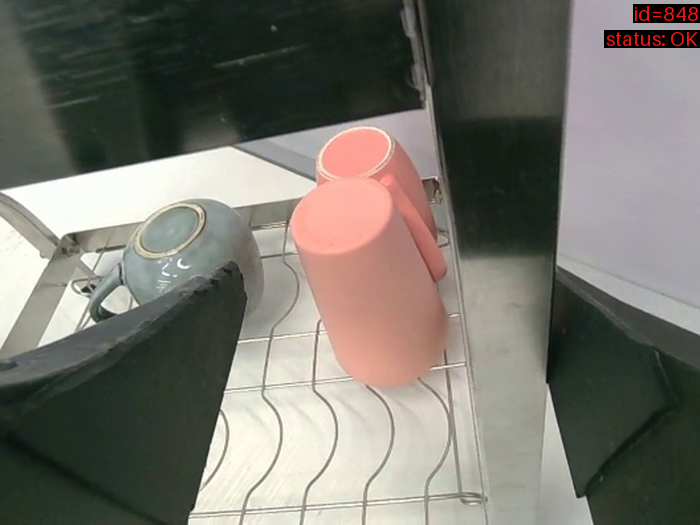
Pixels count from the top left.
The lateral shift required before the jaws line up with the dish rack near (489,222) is 0.7 in to the right.
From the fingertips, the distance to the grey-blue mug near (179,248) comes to 9.9 in.
